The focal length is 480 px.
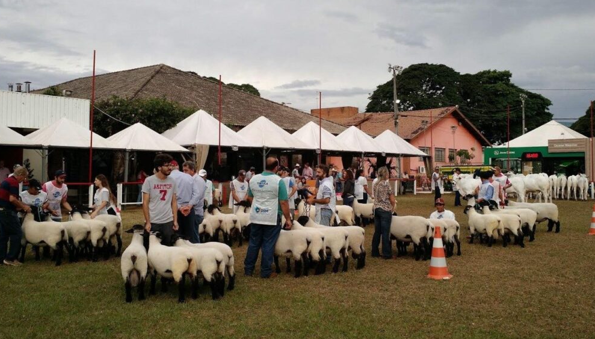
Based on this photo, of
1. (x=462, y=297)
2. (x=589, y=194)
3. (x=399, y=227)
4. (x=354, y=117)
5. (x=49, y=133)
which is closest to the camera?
(x=462, y=297)

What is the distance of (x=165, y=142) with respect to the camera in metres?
19.7

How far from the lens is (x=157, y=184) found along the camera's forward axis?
6.65 meters

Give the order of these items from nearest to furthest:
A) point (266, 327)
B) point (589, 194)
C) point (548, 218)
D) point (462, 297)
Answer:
point (266, 327) → point (462, 297) → point (548, 218) → point (589, 194)

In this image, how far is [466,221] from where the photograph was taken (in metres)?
14.7

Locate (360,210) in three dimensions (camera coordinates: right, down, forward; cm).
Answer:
(183, 118, 1374)

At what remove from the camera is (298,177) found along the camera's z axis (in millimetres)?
15023

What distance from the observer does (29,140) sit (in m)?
17.0

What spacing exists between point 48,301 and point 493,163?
31.8 m

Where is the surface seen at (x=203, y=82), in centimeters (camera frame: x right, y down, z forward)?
(-642, -597, 3254)

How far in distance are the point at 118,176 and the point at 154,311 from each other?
61.3 feet

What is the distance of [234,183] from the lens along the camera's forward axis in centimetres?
1281

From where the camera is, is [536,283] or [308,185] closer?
[536,283]

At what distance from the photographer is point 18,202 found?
804cm

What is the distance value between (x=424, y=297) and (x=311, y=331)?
6.70 feet

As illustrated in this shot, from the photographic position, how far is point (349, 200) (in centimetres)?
1300

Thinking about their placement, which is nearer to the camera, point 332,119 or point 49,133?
point 49,133

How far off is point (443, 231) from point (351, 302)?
379cm

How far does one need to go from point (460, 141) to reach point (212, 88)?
26.4 meters

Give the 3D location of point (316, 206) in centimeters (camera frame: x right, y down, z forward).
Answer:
(38, 73, 946)

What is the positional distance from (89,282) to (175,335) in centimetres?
296

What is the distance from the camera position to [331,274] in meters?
7.82

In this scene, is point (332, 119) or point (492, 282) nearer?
point (492, 282)
